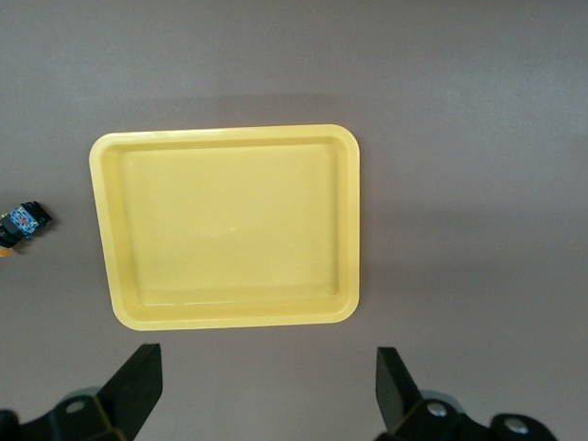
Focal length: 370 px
In this photo, of pixel column 376, row 55 and pixel column 449, row 394, the more distant one is pixel column 449, row 394.
The distance between the lens and pixel column 502, row 21 is 18 inches.
The straight-line distance between pixel column 365, row 126 and pixel column 502, row 21 is 8 inches.
